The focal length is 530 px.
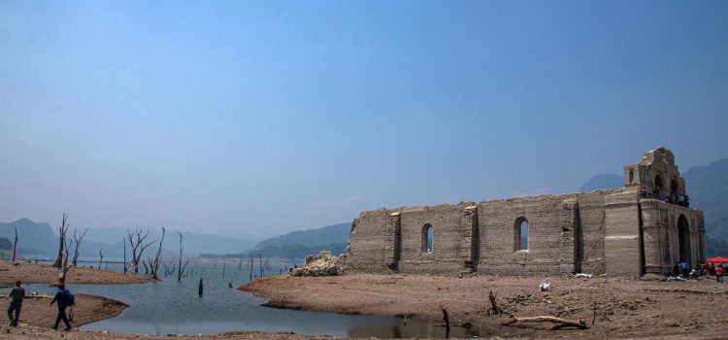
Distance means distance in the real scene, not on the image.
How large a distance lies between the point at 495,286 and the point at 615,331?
10.0 meters

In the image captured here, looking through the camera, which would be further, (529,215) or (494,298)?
(529,215)

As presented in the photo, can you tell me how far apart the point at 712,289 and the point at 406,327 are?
41.4 feet

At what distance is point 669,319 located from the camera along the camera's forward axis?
1820 cm

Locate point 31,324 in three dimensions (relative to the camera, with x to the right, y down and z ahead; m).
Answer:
(-11.93, 5.56, 19.05)

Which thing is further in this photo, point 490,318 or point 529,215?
point 529,215

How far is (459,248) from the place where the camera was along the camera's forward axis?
110 ft

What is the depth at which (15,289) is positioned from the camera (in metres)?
16.6

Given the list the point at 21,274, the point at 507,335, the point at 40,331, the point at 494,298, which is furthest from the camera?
the point at 21,274

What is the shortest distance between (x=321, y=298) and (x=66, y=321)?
1607cm

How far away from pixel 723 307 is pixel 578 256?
31.1 feet

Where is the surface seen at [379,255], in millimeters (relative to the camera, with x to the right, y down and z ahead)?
(1100, 6282, 38812)

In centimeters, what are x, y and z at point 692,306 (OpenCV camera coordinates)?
(1200, 498, 1939)

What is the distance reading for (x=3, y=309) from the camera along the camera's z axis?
22688mm

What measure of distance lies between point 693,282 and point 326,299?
60.5 ft

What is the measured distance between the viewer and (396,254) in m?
37.6

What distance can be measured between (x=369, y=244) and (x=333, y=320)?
14987mm

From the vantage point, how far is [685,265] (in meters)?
26.2

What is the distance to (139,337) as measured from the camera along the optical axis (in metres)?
16.7

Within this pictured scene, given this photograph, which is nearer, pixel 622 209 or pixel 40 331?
pixel 40 331

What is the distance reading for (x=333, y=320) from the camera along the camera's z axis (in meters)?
25.0

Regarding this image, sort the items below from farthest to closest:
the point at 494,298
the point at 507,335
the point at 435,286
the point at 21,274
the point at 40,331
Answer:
the point at 21,274, the point at 435,286, the point at 494,298, the point at 507,335, the point at 40,331

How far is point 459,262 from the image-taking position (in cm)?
3328
